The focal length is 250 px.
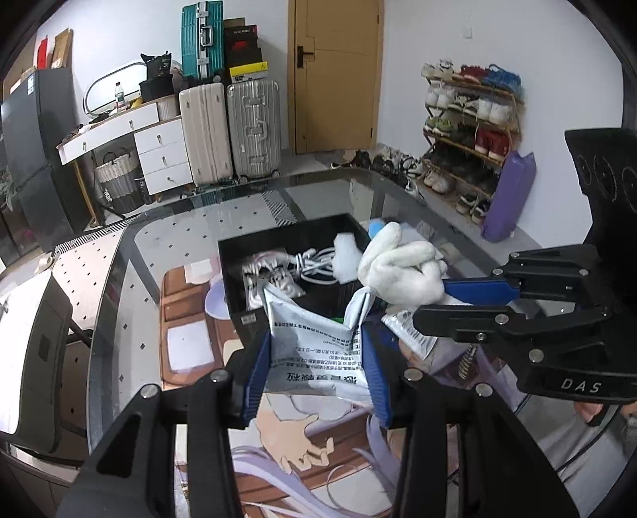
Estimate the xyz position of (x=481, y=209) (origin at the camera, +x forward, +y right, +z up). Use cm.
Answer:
(124.3, 102.4, 34.2)

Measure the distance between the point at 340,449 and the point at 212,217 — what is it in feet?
1.609

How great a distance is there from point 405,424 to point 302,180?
0.636 m

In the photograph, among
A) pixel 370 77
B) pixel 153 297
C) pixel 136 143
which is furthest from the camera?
pixel 370 77

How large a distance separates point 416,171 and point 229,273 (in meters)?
1.841

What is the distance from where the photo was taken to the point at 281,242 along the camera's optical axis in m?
0.307

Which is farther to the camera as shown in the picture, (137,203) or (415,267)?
(137,203)

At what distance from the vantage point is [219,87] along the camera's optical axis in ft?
3.669

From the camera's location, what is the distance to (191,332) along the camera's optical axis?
258mm

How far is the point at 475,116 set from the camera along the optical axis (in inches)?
38.64

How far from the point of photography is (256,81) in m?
1.192

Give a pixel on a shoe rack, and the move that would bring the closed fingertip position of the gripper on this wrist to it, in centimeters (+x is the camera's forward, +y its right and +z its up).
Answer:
(470, 136), offset (101.9, 95.7, 83.8)

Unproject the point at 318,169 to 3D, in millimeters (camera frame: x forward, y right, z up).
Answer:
(1812, 10, 747)

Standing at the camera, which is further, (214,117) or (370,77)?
(370,77)

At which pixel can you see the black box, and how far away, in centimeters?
(255, 319), 20.7 centimeters

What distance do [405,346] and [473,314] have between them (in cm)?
16.8

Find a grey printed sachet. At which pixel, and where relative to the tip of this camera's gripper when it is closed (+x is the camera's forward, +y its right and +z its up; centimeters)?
(315, 339), offset (-1.4, -0.1, -0.2)

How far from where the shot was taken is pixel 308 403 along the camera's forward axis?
0.206m

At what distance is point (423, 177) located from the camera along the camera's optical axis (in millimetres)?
1677

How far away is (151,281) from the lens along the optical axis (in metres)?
0.339
